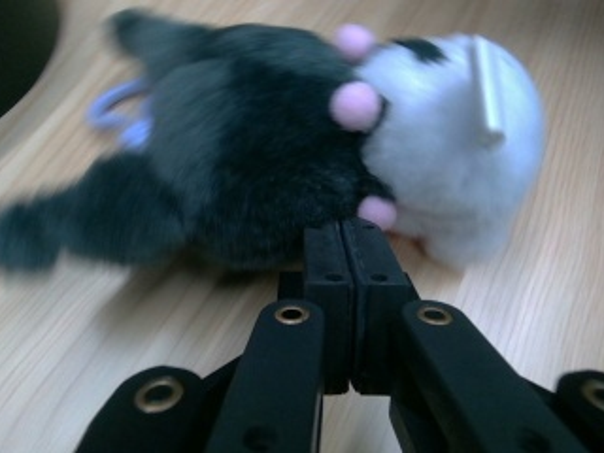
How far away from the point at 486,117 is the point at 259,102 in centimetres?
4.6

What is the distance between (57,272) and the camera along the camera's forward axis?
12.0 centimetres

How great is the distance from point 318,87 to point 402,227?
0.042m

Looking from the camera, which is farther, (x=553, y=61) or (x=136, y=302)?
(x=553, y=61)

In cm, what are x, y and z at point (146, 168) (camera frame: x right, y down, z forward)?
(-3.2, -1.2, 8.4)

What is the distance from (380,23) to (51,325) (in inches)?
6.76

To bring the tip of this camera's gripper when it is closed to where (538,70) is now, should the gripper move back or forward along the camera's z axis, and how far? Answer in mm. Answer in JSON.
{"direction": "forward", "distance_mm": 57}

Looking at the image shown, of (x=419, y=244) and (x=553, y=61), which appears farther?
(x=553, y=61)

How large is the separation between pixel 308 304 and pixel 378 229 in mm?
30

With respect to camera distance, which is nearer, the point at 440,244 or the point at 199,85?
the point at 199,85

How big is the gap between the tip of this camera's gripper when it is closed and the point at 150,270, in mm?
55

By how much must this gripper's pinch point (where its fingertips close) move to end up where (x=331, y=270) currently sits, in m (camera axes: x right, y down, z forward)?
(-0.003, 0.001, -0.037)

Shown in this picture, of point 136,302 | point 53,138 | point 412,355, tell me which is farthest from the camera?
point 53,138

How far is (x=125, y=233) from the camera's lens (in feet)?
0.302

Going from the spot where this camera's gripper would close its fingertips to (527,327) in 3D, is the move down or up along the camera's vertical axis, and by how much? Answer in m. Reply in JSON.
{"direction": "down", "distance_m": 0.022}

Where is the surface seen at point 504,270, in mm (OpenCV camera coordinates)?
(62, 14, 126)

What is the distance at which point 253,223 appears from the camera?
0.088m

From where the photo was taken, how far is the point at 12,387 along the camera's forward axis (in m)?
0.105

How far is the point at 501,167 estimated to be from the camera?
0.096m

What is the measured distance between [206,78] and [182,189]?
0.024 m

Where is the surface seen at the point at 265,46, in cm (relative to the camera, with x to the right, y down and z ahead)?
(-0.8, -3.9, 8.8)

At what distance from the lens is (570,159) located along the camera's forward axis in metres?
0.149

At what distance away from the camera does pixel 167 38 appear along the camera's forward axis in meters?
0.105

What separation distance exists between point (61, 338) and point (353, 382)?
0.084 meters

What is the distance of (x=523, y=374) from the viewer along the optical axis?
0.112 meters

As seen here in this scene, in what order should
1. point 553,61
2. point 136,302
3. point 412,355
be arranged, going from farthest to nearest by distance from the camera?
point 553,61
point 136,302
point 412,355

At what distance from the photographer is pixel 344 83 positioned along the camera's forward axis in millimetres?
87
